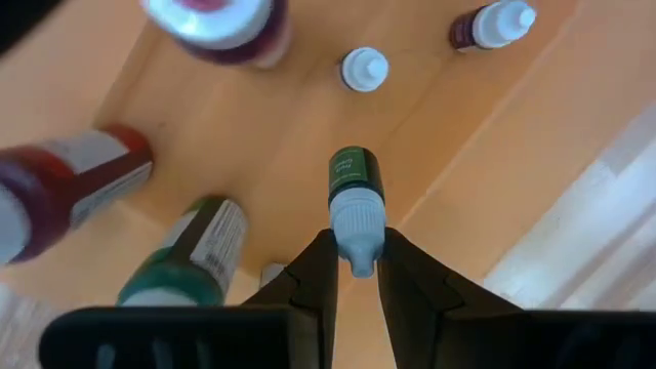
Prompt: The point at <147, 88> is how far from the point at <166, 154>?
A. 0.034 m
B. 0.019 m
Response: A

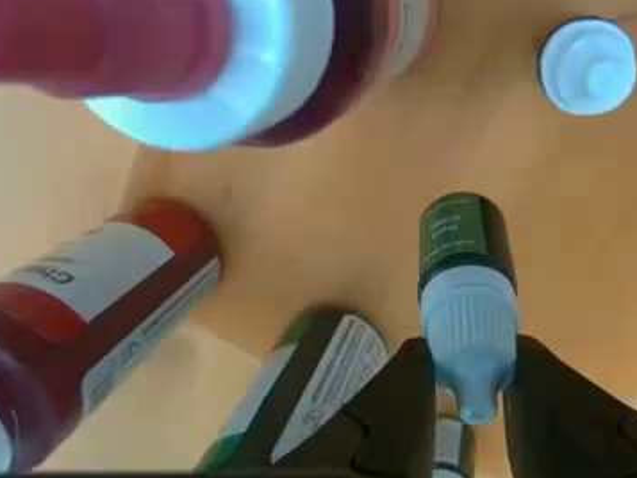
Prompt: The point at <366, 334> is how far from the point at <486, 34>?
A. 0.138 m
B. 0.218 m
C. 0.087 m
D. 0.346 m
Response: C

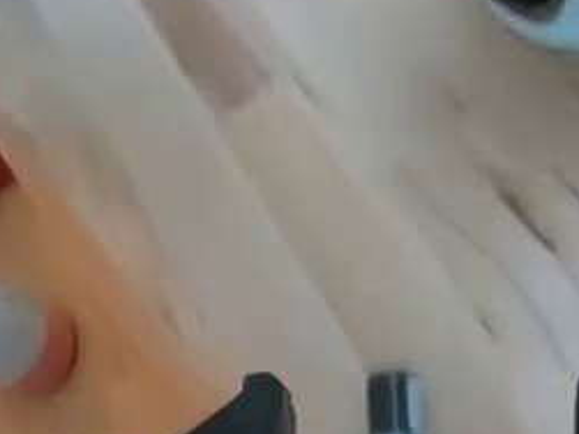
Prompt: The point at <91, 375> is how far from the point at <28, 47>?
A. 0.168 m
B. 0.250 m
Response: A

